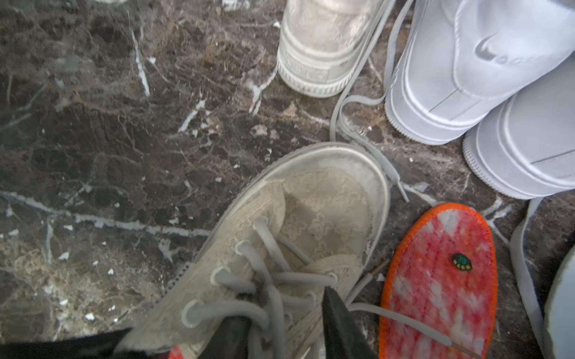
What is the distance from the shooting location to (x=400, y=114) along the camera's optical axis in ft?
0.57

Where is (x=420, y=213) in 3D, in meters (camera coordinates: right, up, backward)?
(0.119, -0.024, -0.177)

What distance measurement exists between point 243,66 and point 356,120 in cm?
12.9

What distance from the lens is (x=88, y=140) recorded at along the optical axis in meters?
0.20

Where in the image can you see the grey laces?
[249,310]

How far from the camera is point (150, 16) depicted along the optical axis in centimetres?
23.3

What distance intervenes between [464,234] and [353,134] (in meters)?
0.12

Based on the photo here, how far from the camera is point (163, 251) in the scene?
17.4cm

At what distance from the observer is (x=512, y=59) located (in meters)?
0.10

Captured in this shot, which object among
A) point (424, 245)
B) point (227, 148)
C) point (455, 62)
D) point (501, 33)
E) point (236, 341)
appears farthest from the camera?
point (227, 148)

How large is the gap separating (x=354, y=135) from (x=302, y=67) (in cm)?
7.5

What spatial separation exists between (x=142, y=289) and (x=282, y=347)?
0.469 feet

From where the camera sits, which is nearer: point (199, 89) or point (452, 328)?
point (452, 328)

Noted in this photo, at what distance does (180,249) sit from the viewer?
0.571 feet

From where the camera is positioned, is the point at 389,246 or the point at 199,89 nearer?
the point at 389,246

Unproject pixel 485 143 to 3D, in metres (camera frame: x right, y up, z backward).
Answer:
(0.161, 0.031, -0.162)

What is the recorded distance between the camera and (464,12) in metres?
0.12

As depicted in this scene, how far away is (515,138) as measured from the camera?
142mm
